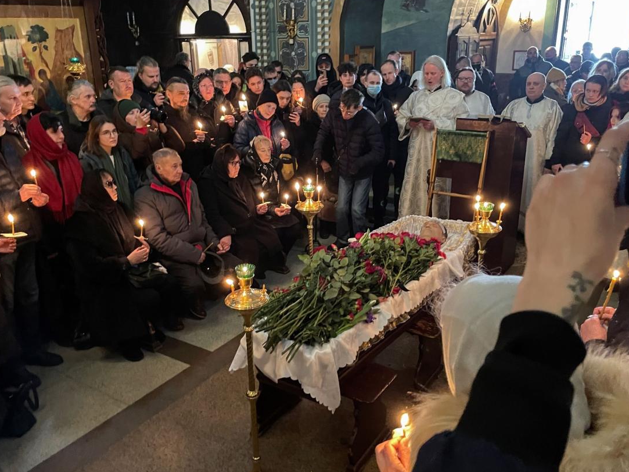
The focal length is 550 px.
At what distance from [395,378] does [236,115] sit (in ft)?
13.5

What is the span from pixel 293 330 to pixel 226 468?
850 mm

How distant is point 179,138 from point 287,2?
5.39 metres

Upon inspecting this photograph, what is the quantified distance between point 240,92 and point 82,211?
353 centimetres

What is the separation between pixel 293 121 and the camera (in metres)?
6.44

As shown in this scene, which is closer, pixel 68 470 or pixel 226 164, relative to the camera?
pixel 68 470

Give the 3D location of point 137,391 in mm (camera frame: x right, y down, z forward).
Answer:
(-1200, 1052, 3747)

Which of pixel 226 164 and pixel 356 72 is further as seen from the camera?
pixel 356 72

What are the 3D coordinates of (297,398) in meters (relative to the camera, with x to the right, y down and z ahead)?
(-0.11, 1.06, 3.61)

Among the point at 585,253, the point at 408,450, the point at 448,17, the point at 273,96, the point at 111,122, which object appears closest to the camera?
the point at 585,253

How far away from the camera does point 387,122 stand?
6619 millimetres

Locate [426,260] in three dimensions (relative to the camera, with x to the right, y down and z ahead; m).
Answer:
(0.78, 0.17, 3.87)

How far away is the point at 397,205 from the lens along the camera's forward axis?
7.20 meters

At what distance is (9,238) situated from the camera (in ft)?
11.3

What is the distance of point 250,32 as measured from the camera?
1189 centimetres

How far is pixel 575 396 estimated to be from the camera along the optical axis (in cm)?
97

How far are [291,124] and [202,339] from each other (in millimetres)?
3006

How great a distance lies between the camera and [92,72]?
7.62m

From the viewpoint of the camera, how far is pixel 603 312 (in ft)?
6.66

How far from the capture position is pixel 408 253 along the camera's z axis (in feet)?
12.7

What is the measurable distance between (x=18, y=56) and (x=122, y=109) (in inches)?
116

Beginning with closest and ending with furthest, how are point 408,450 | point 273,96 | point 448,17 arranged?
point 408,450 → point 273,96 → point 448,17

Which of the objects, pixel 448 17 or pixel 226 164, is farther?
pixel 448 17
